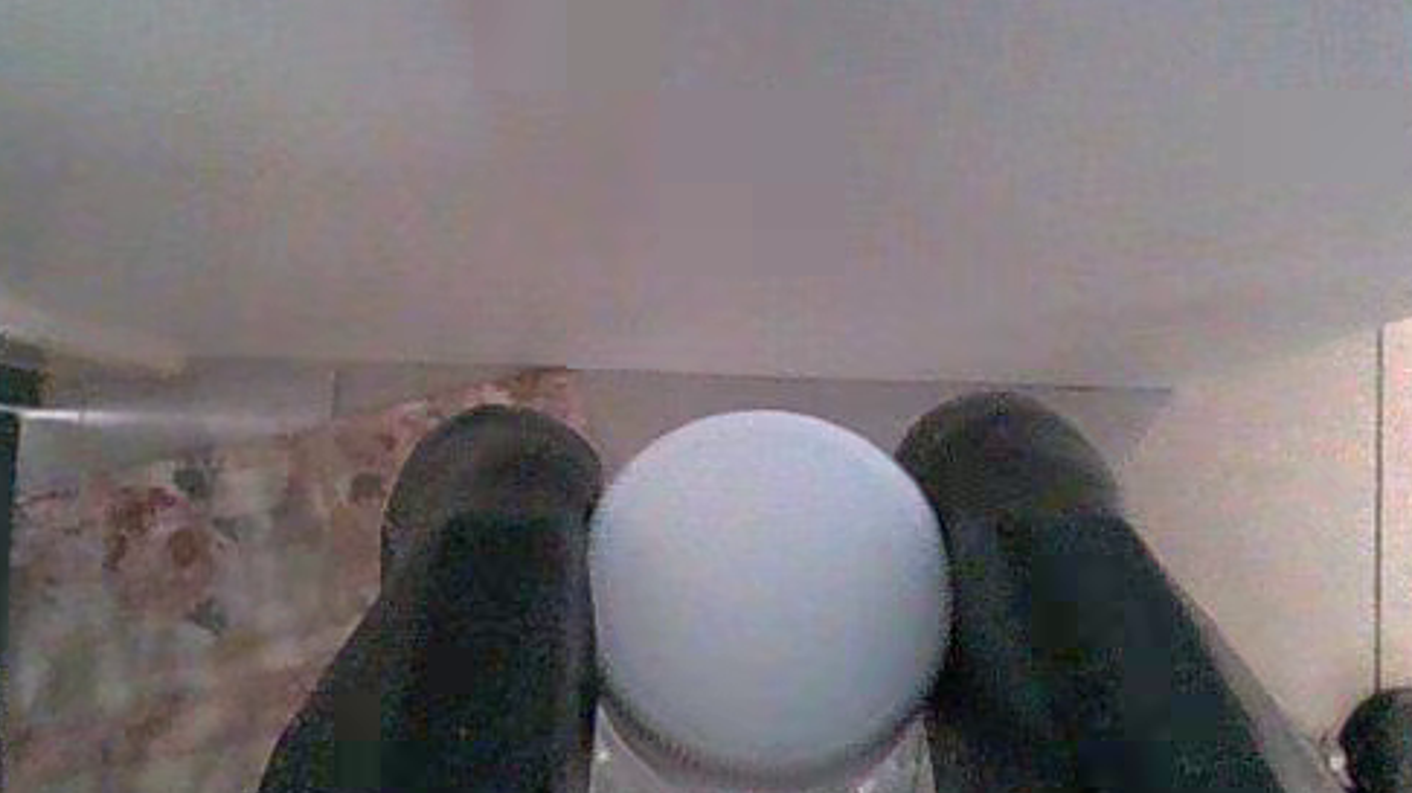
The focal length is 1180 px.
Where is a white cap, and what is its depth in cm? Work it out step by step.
Location: (765, 553)
Endpoints: (769, 413), (769, 779)
Span in the image = 779 − 413 = 366 px
True span ≈ 2.6 cm
Depth = focal length × true span ÷ span in the image = 1180 × 2.6 ÷ 366 = 8.4 cm
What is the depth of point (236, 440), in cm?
65.9
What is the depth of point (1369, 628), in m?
0.612
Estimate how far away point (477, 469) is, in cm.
8.2
